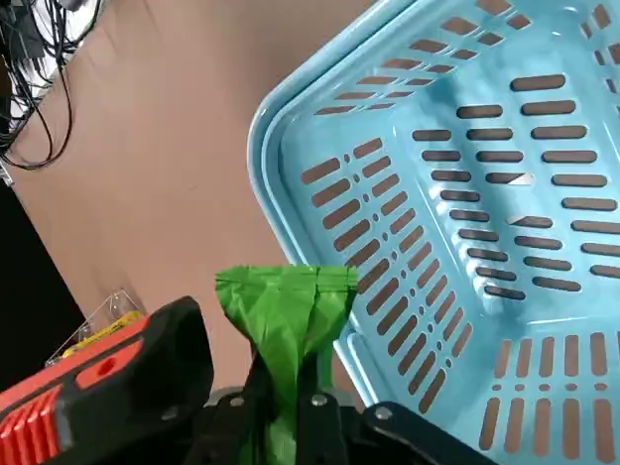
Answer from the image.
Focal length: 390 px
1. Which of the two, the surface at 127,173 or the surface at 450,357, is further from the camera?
The more distant is the surface at 127,173.
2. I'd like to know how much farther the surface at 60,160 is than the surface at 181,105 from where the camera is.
270 mm more distance.
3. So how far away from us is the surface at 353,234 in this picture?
Somewhere near 291 mm.
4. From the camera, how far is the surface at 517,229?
Looks like 349 mm.
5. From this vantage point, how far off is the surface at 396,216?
Depth: 333 mm.
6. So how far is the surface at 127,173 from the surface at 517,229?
I get 623 mm.
